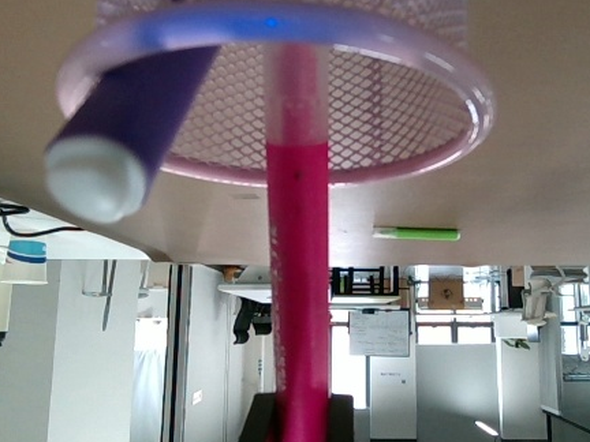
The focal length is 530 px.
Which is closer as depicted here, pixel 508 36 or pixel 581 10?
pixel 581 10

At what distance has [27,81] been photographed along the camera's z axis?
0.332m

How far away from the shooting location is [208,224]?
30.97 inches

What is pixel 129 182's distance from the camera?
0.082 meters

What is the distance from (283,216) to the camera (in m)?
0.125

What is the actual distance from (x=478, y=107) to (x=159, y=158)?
60 millimetres

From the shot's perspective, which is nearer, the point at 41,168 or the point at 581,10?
the point at 581,10

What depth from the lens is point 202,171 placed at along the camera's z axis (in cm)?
14.6

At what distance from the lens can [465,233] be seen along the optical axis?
0.818m

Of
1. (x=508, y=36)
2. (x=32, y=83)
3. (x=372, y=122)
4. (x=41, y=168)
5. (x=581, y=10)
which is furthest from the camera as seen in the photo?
(x=41, y=168)

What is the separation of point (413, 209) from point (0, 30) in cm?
48.8

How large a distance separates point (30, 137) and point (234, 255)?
0.720 meters

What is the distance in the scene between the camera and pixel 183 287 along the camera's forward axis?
126.1 centimetres

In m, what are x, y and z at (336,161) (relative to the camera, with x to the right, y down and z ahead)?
(0.012, -0.017, 0.149)

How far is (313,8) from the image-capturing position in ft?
0.254

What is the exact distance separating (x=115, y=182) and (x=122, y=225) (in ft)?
2.530

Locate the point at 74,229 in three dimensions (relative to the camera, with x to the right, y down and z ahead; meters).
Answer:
(-0.345, 0.015, 0.862)

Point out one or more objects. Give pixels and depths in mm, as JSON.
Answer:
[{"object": "magenta pen", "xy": [299, 268], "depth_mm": 129}, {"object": "dark purple pen", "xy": [145, 108], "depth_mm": 85}]
